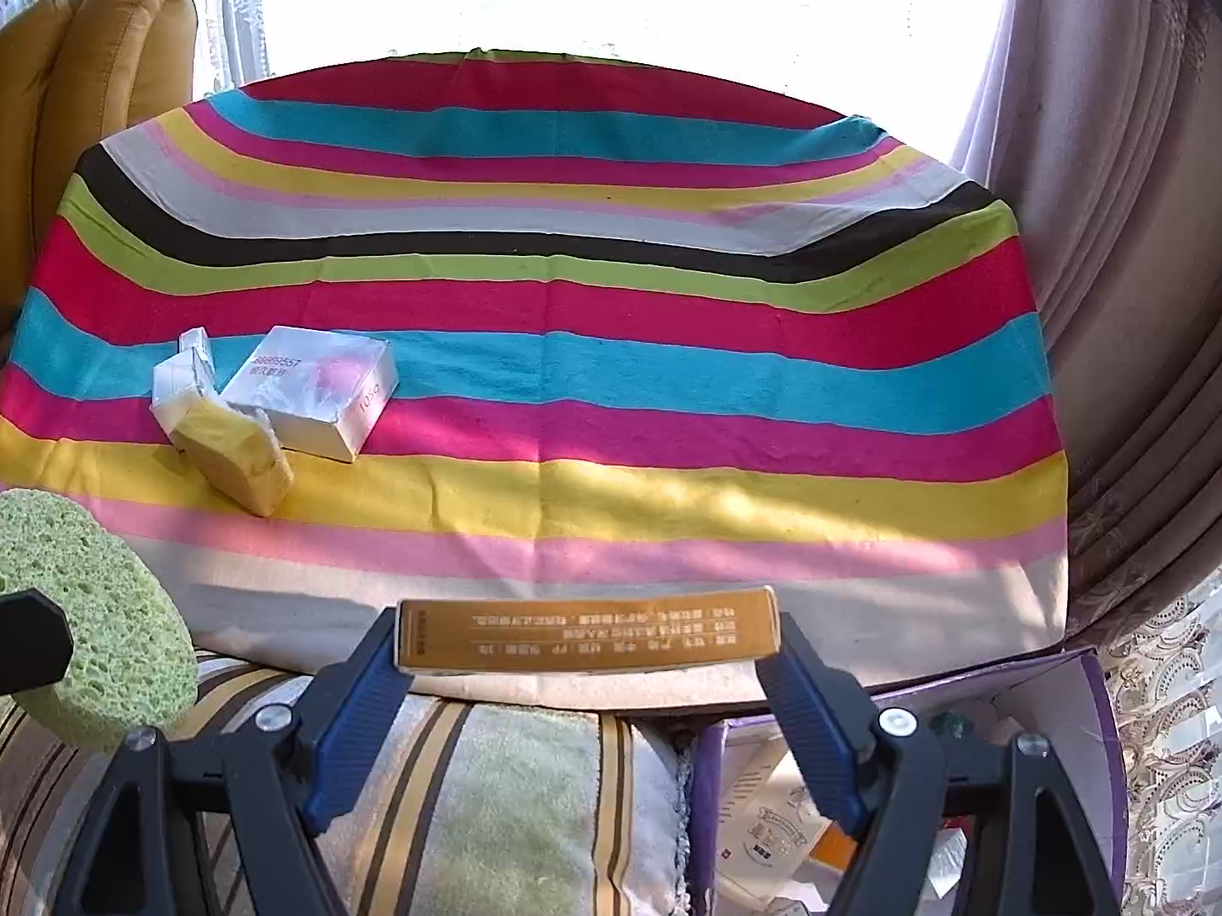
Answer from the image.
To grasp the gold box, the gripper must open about fifteen millimetres.
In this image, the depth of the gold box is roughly ninety-eight millimetres.
